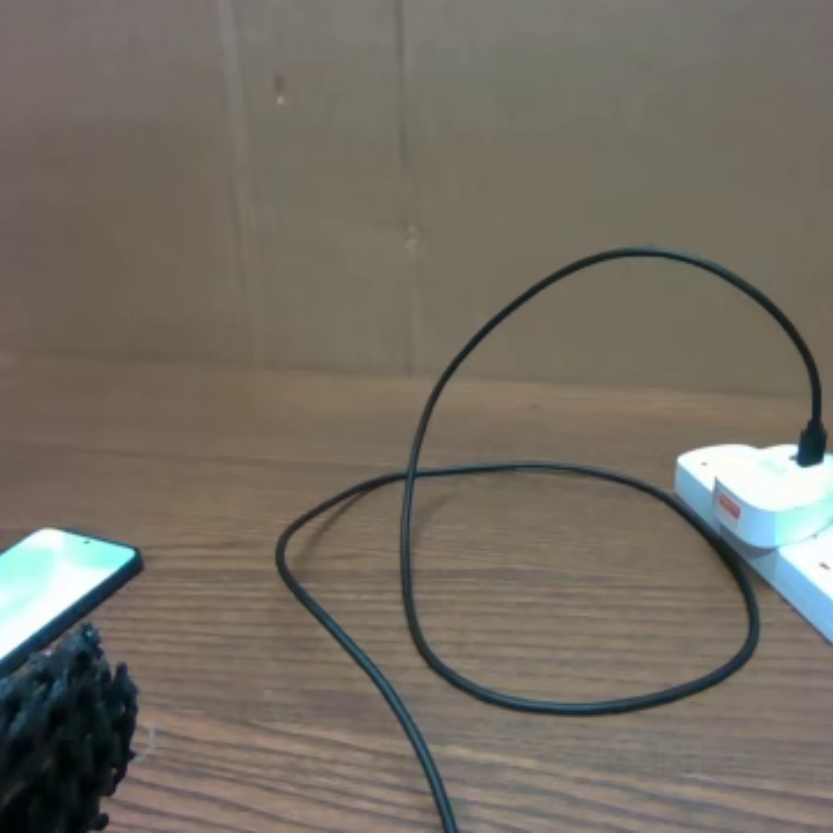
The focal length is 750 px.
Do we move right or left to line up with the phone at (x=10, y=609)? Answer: left
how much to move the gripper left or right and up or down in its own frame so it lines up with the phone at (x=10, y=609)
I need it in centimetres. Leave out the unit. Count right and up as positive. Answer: [-24.7, -16.8]
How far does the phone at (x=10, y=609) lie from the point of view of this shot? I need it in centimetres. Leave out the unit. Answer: 36.6
